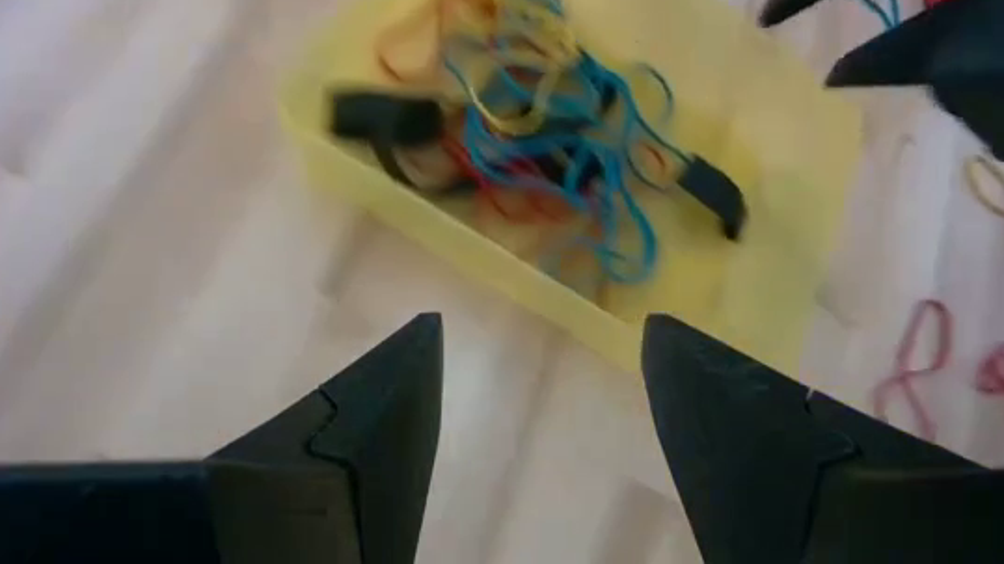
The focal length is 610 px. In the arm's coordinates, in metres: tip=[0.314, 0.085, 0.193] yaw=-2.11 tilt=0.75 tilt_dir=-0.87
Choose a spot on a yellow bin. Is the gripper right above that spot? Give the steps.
Yellow bin: at (760, 120)
Where the gripper would land: (397, 411)
Error right in the picture ≈ 0.223 m
Error up in the picture ≈ 0.184 m
Picture right, in the arm's axes = (cos(yaw), sin(yaw)) = (cos(-2.11), sin(-2.11)) = (-0.513, -0.858)
Picture up, in the arm's axes = (-sin(yaw), cos(yaw)) = (0.858, -0.513)
Move = error right × picture right + error up × picture up = 0.223 × (-0.513, -0.858) + 0.184 × (0.858, -0.513) = (0.043, -0.286) m
Goal = tip + move = (0.314, 0.085) + (0.043, -0.286) = (0.357, -0.201) m
Length of the move = √(0.043² + (-0.286)²) = 0.289 m
Lined up (within 0.02 m)? 0.289 ≥ 0.02, so no
